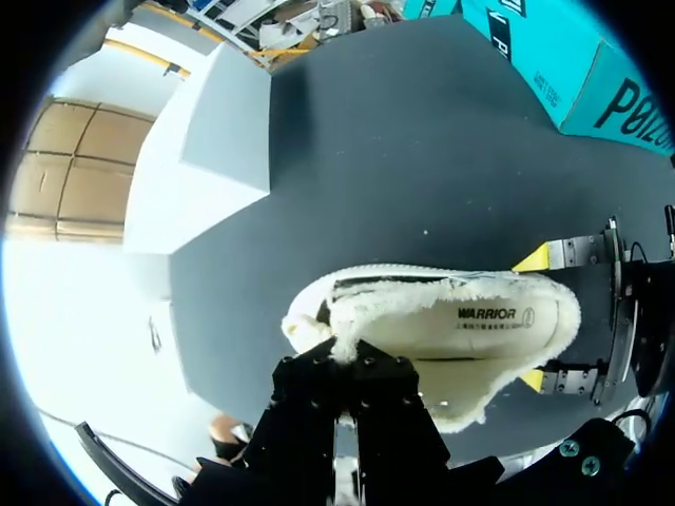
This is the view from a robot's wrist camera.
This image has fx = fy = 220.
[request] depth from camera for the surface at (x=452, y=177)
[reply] Looks like 18.8 cm.
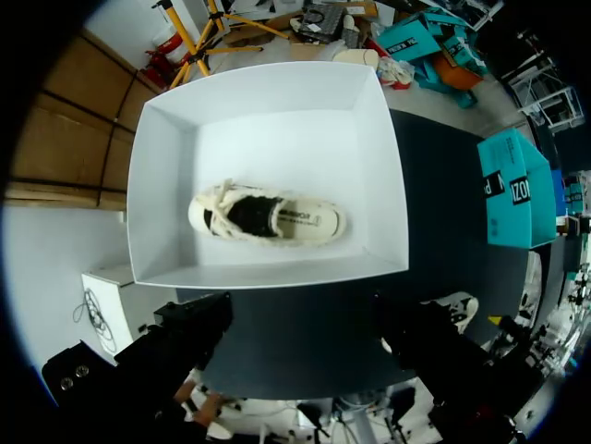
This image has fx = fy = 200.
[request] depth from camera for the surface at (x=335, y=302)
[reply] Looks like 34.5 cm.
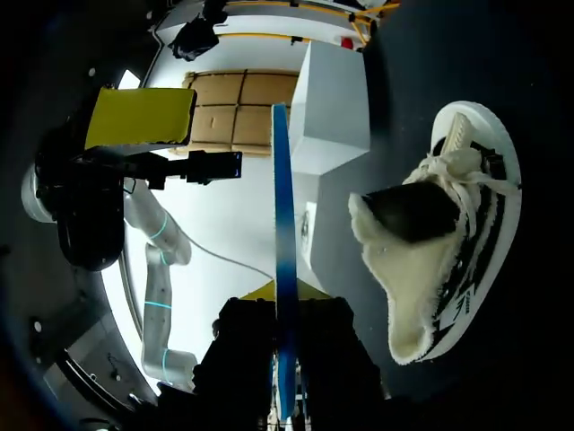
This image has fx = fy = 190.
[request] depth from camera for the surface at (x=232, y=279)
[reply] Looks like 154.7 cm.
